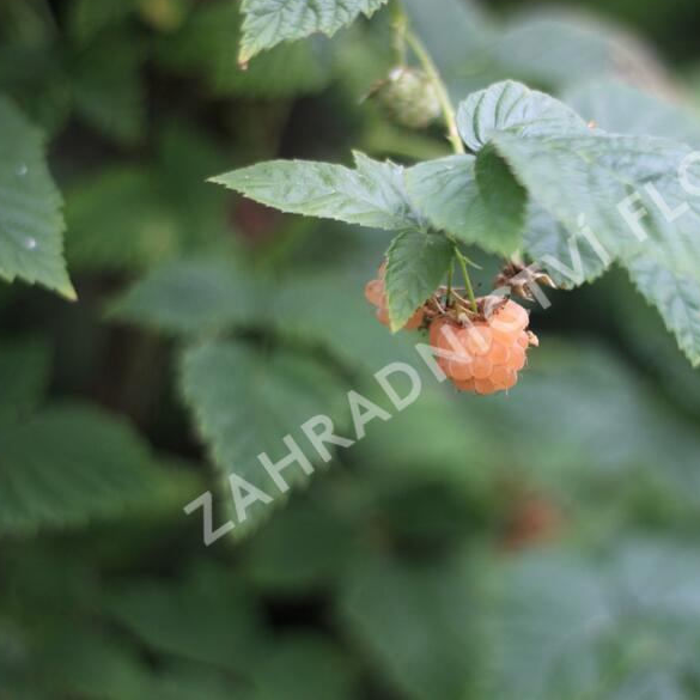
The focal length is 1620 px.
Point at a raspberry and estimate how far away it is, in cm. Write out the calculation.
Position in the image: (485, 348)
Opposite edges: (438, 365), (531, 333)
Size in the image = sqrt((531 - 438)^2 + (365 - 333)^2) = 98 px
Actual size: about 1.9 cm
Distance = focal length * actual size / size in the image = 1620 * 1.9 / 98 = 31.4 cm
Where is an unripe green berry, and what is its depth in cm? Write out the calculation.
Position in the image: (409, 97)
Opposite edges: (389, 72), (432, 121)
Size in the image = sqrt((432 - 389)^2 + (121 - 72)^2) = 65 px
Actual size: about 1.4 cm
Distance = focal length * actual size / size in the image = 1620 * 1.4 / 65 = 34.9 cm
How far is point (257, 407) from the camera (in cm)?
38.3
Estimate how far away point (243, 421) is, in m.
0.38
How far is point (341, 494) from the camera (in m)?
0.50
